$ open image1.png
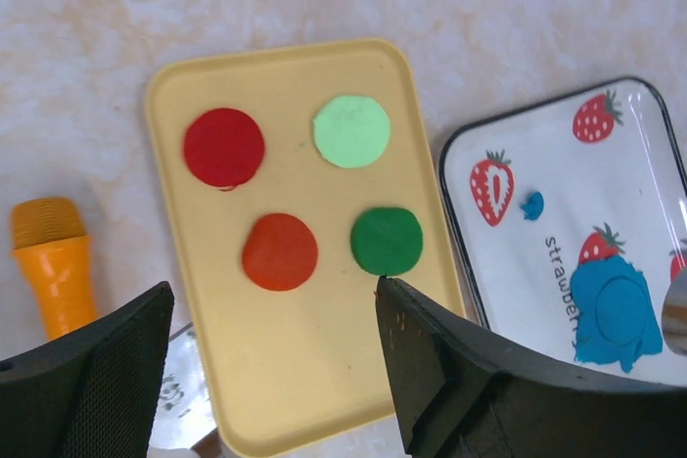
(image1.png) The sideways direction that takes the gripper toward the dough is right.
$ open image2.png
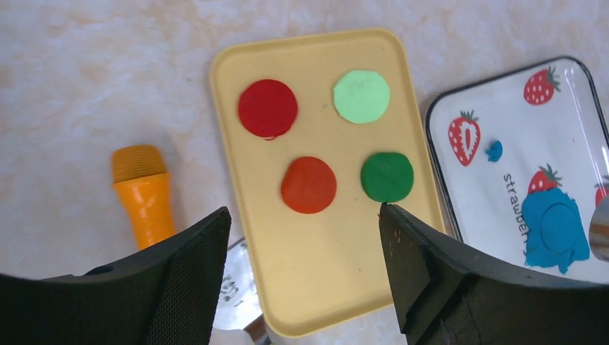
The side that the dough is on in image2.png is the right.
